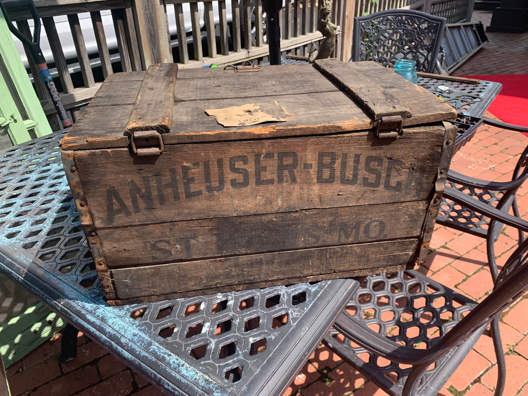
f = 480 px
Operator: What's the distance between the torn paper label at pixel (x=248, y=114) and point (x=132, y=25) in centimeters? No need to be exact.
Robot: I get 134 centimetres.
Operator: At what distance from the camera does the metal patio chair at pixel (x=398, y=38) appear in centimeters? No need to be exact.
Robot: Maybe 244 centimetres.
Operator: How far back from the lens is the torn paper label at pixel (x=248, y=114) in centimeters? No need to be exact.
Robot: It's roughly 90 centimetres from the lens.
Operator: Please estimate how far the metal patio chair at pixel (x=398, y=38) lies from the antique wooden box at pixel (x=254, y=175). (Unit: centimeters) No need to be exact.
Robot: Around 185 centimetres.
